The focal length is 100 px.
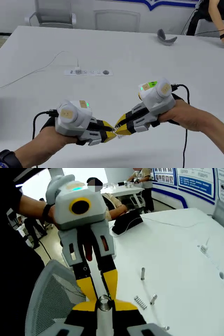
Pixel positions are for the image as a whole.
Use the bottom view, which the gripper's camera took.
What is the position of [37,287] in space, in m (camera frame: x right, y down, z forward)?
(-0.217, 0.104, 0.223)

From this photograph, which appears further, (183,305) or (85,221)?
(183,305)

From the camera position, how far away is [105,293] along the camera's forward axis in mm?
335

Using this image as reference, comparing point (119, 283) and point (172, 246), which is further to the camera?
point (172, 246)

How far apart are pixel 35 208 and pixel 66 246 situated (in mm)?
201

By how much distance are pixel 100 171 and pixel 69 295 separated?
4.567 metres

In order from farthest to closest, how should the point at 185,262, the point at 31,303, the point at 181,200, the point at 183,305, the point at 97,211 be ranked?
the point at 181,200, the point at 185,262, the point at 183,305, the point at 31,303, the point at 97,211

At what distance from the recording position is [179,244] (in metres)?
0.437

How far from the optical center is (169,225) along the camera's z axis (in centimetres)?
57.8

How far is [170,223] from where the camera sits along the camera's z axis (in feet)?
1.951

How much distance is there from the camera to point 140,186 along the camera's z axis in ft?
6.425

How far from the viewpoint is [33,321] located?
0.156 metres

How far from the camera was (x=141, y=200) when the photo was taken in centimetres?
212.9

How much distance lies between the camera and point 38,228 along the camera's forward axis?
255.9 centimetres

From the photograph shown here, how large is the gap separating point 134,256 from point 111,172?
175.79 inches

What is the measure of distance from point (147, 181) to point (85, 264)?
2.442 m

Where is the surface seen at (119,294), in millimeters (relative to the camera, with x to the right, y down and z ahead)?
(28, 144, 326)

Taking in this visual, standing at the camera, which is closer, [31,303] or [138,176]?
[31,303]

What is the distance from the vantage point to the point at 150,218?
0.687 meters

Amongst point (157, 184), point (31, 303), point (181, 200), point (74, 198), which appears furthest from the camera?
point (157, 184)

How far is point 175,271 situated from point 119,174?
4.599 meters

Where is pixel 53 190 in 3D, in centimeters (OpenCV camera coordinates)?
(-7.6, -8.2, 9.9)

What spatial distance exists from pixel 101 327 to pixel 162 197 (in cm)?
373.9
